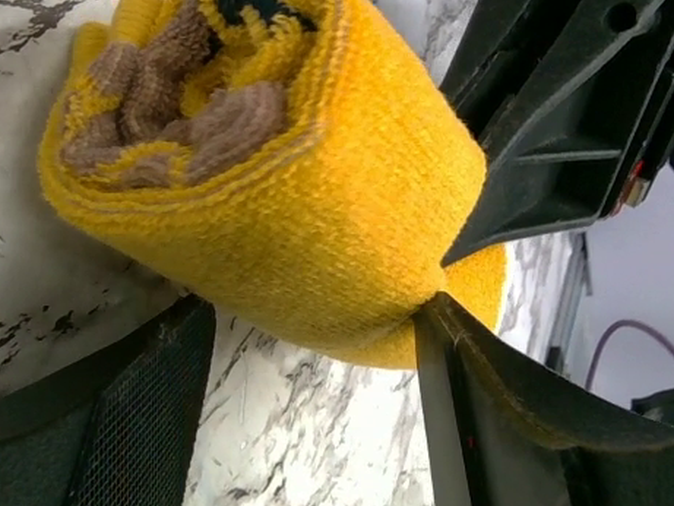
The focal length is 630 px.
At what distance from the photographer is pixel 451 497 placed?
108 millimetres

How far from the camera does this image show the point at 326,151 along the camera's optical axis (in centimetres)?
9.0

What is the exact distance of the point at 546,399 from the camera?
0.083m

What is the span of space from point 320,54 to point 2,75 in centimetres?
6.5

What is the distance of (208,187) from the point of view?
0.090 m

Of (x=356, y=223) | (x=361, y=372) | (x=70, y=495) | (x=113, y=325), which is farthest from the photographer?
(x=361, y=372)

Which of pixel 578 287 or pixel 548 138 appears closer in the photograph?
pixel 548 138

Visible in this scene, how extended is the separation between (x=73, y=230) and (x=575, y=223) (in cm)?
14.1

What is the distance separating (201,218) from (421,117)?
1.64 inches

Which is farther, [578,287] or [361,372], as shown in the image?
[578,287]

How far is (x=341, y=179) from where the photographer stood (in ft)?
0.310

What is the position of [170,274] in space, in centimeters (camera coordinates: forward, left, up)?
(11.0, 2.9, -0.4)

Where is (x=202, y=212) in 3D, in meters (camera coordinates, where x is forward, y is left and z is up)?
(0.090, 0.019, 0.006)

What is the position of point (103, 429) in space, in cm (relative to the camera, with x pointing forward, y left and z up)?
(8.2, 3.0, -2.2)

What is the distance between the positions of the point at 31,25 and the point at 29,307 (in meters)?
0.054

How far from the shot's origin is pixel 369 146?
0.097 meters

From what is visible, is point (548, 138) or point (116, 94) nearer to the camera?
point (116, 94)

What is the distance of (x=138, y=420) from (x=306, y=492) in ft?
0.426

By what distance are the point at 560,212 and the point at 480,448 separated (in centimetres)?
12.4

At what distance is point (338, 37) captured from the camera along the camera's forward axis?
3.53 inches

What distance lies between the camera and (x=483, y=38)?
6.66 inches

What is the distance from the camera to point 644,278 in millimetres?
764

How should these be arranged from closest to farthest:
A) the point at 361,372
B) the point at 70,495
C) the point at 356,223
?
1. the point at 70,495
2. the point at 356,223
3. the point at 361,372
